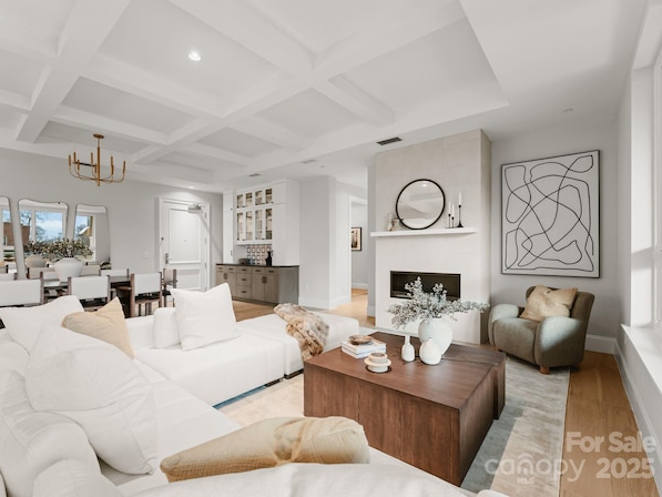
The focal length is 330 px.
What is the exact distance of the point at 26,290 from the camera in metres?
3.51

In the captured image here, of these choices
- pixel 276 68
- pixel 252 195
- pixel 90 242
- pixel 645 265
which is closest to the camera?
pixel 645 265

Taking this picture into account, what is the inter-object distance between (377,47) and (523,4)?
97 cm

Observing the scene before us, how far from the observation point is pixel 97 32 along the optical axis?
237cm

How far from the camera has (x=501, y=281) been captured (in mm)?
4300

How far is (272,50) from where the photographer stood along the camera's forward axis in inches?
102

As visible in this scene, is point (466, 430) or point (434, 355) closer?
point (466, 430)

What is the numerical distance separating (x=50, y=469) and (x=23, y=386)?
0.65 m

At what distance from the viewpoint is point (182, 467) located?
71cm

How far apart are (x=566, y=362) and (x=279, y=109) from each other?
12.8 ft

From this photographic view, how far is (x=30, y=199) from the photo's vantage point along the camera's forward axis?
5.18m

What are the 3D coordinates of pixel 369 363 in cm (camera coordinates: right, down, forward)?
(24, 70, 204)

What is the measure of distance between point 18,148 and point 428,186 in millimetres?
5684

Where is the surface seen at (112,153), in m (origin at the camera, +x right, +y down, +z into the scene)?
(-3.68, -1.60, 5.56)

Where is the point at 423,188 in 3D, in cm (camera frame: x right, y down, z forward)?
(120, -79, 437)

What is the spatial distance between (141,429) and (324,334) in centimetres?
204

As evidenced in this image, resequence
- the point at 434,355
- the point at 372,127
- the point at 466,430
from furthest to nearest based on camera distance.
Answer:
the point at 372,127 → the point at 434,355 → the point at 466,430

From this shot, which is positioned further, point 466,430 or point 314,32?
point 314,32

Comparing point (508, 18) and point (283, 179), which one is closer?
point (508, 18)

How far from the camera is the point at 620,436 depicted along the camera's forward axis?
2045 millimetres

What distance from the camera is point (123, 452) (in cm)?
103

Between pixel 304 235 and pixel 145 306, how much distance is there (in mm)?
3050

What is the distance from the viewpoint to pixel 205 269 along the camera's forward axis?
316 inches
